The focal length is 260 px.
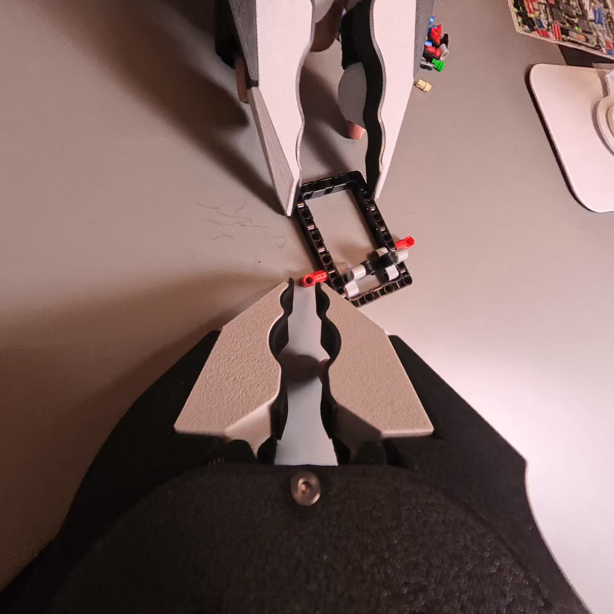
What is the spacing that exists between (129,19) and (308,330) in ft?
0.76

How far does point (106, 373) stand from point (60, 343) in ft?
0.08

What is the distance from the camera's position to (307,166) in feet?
0.59

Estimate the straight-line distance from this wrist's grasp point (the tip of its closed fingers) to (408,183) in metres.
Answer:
0.12

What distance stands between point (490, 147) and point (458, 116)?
0.131 feet

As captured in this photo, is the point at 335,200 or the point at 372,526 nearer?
the point at 372,526

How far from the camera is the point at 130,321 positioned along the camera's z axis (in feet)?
0.44

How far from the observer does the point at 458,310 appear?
190mm

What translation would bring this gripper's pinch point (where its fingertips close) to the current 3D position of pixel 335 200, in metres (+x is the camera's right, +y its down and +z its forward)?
(0.020, -0.060, 0.028)

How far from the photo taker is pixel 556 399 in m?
0.20

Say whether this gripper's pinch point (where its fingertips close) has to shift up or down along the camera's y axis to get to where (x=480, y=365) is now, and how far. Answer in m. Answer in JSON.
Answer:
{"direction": "down", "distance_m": 0.057}

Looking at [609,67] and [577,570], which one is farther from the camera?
[609,67]

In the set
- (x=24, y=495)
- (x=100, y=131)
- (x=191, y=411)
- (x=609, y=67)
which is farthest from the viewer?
(x=609, y=67)

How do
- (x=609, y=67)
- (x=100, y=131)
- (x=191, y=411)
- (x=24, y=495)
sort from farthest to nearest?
(x=609, y=67), (x=100, y=131), (x=24, y=495), (x=191, y=411)

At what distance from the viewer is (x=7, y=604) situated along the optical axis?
9.4 cm

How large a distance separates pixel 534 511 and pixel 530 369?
0.311 feet

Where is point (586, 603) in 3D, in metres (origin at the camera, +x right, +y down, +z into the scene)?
(0.187, 0.198, 0.172)

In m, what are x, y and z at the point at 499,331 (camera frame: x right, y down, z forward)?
(0.146, 0.018, 0.196)

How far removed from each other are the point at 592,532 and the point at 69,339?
1.169 feet

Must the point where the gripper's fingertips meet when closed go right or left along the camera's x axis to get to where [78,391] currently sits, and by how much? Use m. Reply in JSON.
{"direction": "left", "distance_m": 0.110}

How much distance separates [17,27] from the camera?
0.483 ft

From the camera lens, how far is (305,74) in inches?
7.63

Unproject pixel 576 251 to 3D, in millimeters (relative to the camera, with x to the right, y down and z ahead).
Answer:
(246, -50, 235)

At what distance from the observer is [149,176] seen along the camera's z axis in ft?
0.50

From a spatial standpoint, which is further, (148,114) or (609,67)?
(609,67)

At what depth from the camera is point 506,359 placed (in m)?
0.19

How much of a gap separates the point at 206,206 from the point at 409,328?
153 mm
